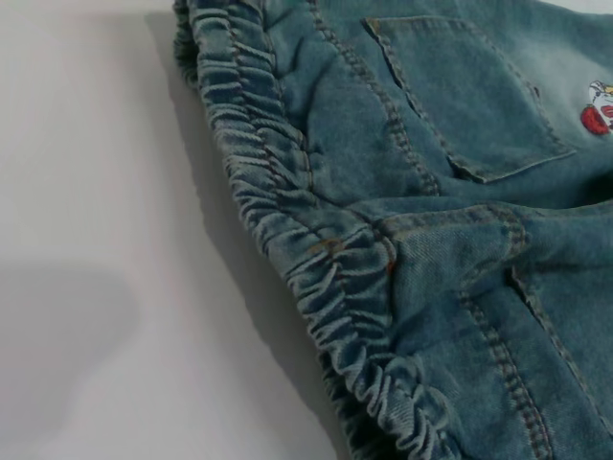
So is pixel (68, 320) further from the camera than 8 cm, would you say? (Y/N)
Y.
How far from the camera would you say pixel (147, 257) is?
20.8 cm.
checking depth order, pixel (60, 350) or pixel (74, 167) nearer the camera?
Pixel (60, 350).
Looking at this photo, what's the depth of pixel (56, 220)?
19.7 cm.
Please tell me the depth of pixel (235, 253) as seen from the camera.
22.3 cm.
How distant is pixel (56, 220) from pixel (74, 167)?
2.4 cm.
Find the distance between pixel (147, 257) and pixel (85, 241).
2.1 cm.
